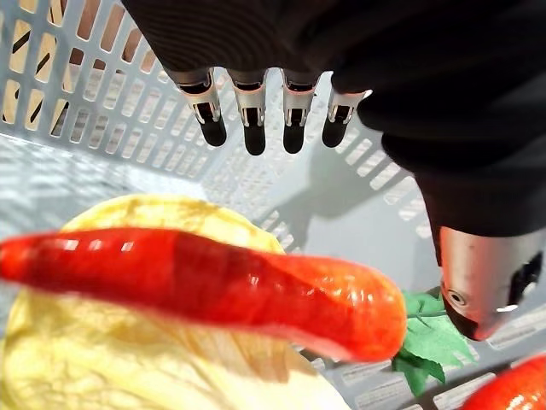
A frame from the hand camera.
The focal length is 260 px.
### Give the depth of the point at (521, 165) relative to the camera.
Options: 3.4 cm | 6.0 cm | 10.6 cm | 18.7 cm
6.0 cm

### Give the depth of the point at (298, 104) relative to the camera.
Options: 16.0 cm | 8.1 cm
16.0 cm

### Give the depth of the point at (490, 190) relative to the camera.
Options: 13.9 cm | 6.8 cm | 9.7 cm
6.8 cm

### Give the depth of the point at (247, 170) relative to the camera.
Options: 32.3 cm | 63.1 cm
32.3 cm

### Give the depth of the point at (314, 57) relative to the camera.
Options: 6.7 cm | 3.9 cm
6.7 cm

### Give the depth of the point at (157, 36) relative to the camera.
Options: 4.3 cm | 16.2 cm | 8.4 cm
8.4 cm

